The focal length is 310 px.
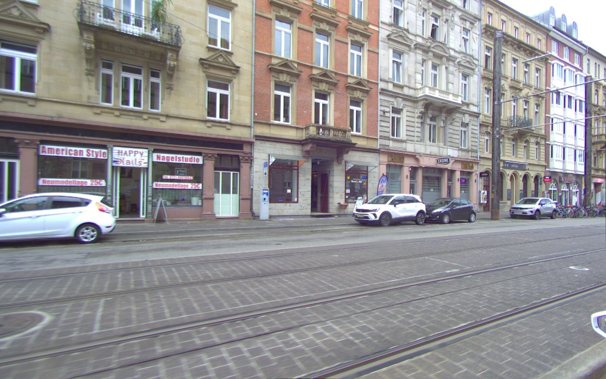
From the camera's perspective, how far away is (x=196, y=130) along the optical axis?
15268 millimetres

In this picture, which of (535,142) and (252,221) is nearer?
(252,221)

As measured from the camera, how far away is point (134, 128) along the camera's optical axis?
13.8 m

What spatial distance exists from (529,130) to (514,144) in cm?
272

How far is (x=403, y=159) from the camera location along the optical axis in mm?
22473

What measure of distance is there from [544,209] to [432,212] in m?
12.6

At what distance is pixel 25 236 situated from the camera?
851cm

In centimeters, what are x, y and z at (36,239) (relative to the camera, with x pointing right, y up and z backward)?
(-815, -139, -944)

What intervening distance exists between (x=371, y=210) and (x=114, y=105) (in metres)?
12.4

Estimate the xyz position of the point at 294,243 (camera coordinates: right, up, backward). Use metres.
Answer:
(-0.33, -1.46, -9.22)

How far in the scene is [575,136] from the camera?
3603 centimetres

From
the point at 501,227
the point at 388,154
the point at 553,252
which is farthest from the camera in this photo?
the point at 388,154

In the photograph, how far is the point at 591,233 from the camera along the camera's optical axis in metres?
11.6

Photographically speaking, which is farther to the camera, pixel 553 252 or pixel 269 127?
pixel 269 127

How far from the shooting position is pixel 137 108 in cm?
1397

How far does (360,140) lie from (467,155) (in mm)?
11582

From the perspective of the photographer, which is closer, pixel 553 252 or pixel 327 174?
pixel 553 252

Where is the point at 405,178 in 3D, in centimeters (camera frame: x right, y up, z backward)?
(726, 90, -2258)

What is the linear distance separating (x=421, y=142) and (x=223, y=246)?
19.2m

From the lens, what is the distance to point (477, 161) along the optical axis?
27.1m

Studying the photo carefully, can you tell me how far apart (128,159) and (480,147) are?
2702cm

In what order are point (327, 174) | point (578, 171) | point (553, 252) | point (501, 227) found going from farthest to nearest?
point (578, 171), point (327, 174), point (501, 227), point (553, 252)

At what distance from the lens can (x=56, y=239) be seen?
9.50 m
